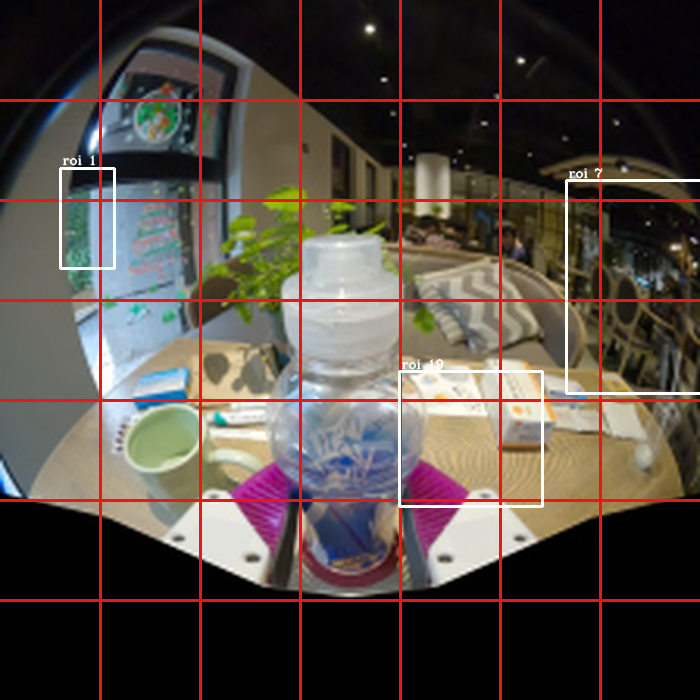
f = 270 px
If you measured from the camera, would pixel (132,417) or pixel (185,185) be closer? Pixel (132,417)
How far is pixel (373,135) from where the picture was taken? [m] Approximately 3.846 meters
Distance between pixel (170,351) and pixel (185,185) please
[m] Approximately 1.191 meters
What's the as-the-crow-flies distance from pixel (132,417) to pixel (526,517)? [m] Approximately 0.562 meters
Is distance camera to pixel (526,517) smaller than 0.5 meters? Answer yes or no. Yes
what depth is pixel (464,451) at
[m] Approximately 0.306 meters
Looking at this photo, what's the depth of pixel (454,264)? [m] Approximately 1.306 meters
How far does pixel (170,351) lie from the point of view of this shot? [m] Approximately 0.532 meters
